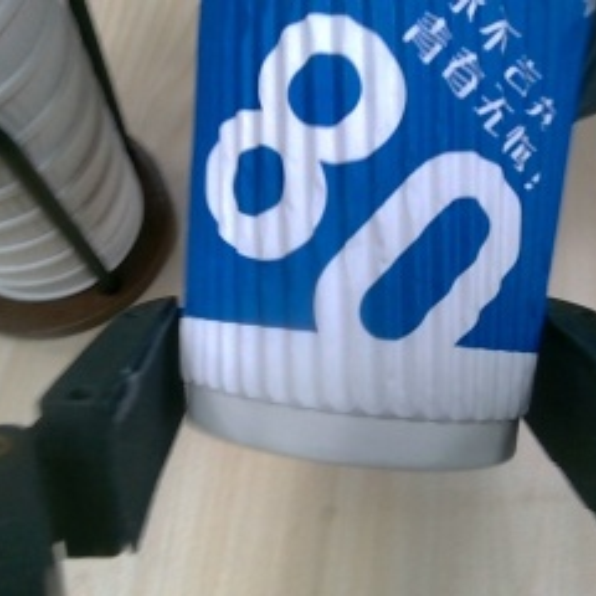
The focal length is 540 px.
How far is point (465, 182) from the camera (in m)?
0.068
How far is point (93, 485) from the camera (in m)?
0.066
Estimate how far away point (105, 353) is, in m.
0.077
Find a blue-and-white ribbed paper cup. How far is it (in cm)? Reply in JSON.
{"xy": [386, 110], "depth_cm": 6.6}
